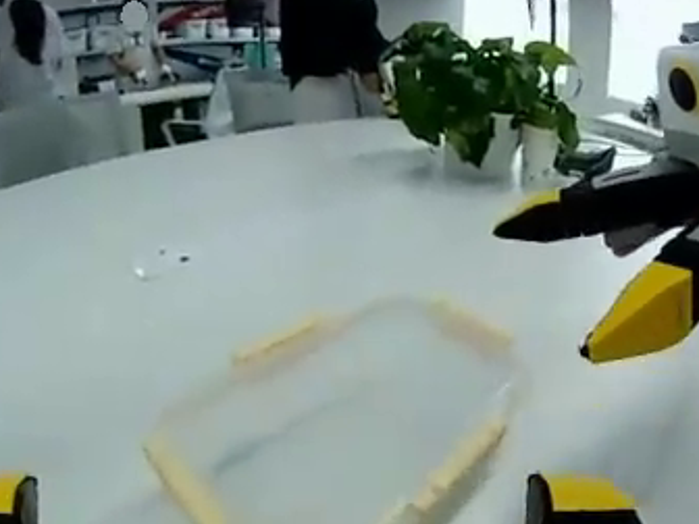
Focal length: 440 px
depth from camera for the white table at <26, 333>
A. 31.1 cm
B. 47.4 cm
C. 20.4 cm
A
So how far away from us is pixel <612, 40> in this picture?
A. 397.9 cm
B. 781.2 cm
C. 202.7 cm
A
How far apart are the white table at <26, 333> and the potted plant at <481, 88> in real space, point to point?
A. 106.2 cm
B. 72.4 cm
B
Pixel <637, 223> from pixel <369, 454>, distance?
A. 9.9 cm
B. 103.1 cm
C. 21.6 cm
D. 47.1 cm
C
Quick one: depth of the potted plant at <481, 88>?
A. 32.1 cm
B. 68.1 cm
B
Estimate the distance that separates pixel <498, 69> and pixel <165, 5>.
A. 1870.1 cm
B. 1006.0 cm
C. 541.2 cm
C
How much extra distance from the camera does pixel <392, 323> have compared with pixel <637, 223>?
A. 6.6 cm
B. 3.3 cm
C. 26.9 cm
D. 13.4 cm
D
